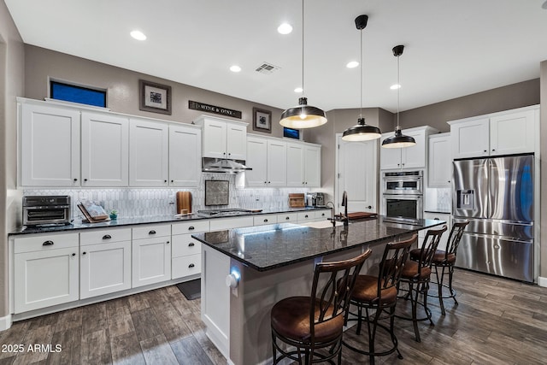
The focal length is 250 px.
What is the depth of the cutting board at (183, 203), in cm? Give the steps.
Opposite edges: (184, 191), (184, 213)
True size ~ 36.8 cm
Size in the image = 213 - 191 = 22 px
Distance = focal length * true size / size in the image = 250 * 36.8 / 22 = 418.2 cm
